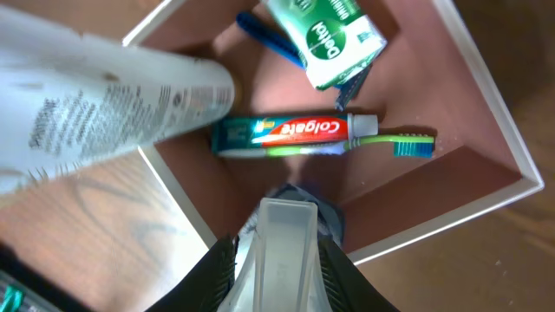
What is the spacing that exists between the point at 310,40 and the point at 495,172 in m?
0.15

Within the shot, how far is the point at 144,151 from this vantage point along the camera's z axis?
7.72 inches

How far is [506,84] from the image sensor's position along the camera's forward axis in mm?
210

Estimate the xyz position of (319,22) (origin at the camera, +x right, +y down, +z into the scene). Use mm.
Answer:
(32, -95, 202)

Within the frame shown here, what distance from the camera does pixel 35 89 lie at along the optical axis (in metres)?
0.09

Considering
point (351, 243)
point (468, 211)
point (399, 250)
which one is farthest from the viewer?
point (399, 250)

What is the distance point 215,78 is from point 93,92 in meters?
0.10

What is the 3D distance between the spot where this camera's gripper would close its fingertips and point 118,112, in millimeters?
90

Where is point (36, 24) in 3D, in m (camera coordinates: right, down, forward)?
(-0.075, -0.041, 0.088)

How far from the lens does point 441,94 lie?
21.8 cm

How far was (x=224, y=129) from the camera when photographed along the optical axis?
260 mm

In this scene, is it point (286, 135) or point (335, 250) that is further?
point (286, 135)

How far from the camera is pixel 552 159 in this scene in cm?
21.6

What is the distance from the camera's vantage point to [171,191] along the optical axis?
8.08 inches

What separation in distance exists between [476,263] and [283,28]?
0.26m

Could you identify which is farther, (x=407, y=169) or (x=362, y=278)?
(x=407, y=169)

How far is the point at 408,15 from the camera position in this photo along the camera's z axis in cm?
19.8

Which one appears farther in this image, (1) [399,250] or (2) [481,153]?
(1) [399,250]

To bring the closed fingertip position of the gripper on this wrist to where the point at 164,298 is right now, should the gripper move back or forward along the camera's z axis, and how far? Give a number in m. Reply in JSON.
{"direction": "back", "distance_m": 0.038}

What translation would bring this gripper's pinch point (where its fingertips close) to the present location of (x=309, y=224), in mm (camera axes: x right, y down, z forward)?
(12, -11, 3)

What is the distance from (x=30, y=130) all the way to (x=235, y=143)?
16.9cm

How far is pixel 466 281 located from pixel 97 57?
32.5cm

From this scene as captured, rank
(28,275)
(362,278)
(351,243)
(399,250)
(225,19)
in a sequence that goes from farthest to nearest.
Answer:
(28,275), (399,250), (225,19), (351,243), (362,278)

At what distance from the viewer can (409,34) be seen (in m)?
0.21

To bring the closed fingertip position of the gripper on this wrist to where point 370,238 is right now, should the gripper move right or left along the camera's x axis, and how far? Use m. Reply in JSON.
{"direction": "right", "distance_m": 0.066}

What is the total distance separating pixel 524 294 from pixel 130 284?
16.50 inches

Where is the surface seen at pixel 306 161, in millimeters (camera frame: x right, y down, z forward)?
(29, 6, 259)
